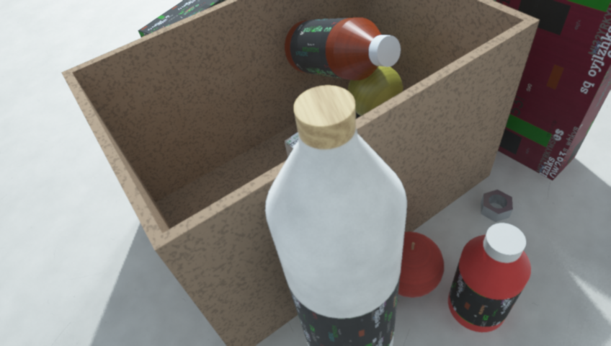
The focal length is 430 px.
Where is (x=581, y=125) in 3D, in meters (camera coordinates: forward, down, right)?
(0.469, -0.052, 0.302)

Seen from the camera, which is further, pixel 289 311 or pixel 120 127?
pixel 120 127

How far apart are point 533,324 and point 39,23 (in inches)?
44.41

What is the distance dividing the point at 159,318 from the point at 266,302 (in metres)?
0.153

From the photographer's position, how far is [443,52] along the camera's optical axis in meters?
0.498

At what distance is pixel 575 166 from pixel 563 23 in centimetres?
21.2

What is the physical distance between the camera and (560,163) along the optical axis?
0.513 m

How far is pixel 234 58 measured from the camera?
0.525m

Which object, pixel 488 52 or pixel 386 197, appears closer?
pixel 386 197

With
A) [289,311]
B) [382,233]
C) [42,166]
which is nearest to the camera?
[382,233]

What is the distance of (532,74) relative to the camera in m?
0.474

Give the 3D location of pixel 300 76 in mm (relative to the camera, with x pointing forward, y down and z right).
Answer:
(605, -137, -8)

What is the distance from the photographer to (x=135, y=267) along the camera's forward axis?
1.732ft

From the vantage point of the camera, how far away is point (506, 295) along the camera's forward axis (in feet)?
1.198

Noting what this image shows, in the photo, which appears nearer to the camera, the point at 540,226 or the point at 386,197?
the point at 386,197

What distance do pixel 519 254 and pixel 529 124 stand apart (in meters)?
0.233

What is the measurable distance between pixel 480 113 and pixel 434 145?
0.206 feet

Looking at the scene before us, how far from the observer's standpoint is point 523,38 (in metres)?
0.392

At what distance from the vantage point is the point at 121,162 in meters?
0.332

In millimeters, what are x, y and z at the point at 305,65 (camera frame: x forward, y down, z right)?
(518, -130, 0)

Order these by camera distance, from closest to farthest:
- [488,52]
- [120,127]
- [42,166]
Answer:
[488,52] → [120,127] → [42,166]

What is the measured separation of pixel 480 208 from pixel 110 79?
449 mm

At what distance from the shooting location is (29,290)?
0.525 meters
